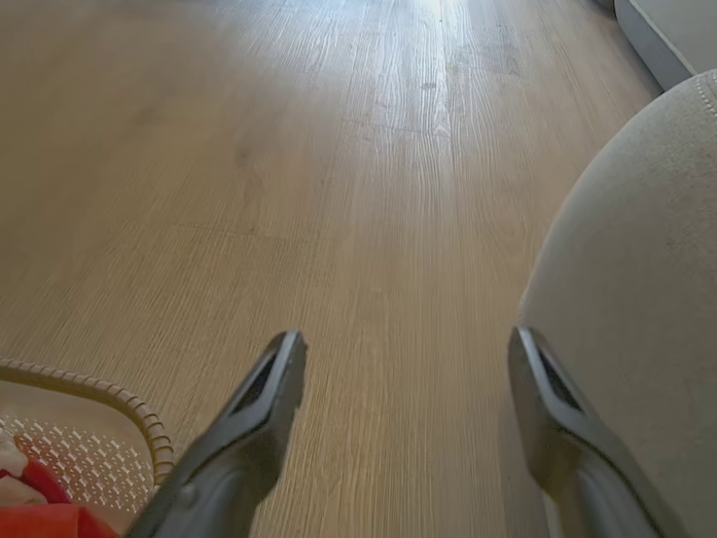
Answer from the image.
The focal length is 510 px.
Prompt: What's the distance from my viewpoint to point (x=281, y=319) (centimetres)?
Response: 53.3 centimetres

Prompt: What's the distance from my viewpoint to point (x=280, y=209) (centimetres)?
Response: 65.9 centimetres

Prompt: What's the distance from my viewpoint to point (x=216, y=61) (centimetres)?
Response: 92.6 centimetres

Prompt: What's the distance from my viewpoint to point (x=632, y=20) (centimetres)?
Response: 114.5 centimetres

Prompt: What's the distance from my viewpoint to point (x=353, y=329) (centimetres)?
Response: 53.2 centimetres

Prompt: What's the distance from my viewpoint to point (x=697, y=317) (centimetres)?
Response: 20.4 centimetres

